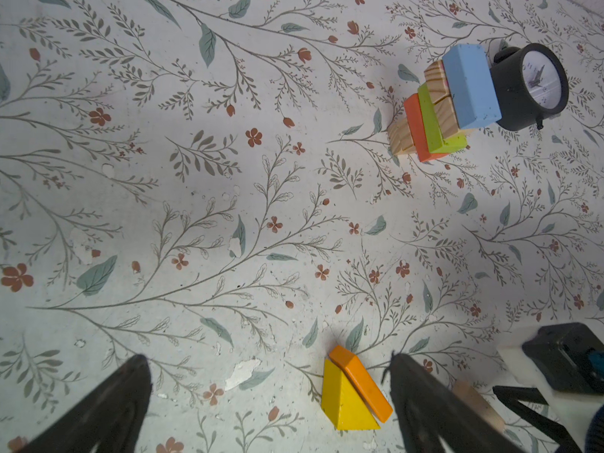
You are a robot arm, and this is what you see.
Operator: Going by depth from the camera, is the spot at pixel (2, 180) the nearer one relative to the spot at pixel (392, 210)?
Robot: yes
Operator: Less than 20 in from the camera: is that where the spot at pixel (168, 63) is?
Robot: yes
Operator: Work out whether the spot at pixel (82, 401) or the spot at pixel (44, 55) is the more distant one.
Robot: the spot at pixel (44, 55)
Operator: distance from camera to the spot at pixel (96, 341), in inches?
Robot: 6.9 in
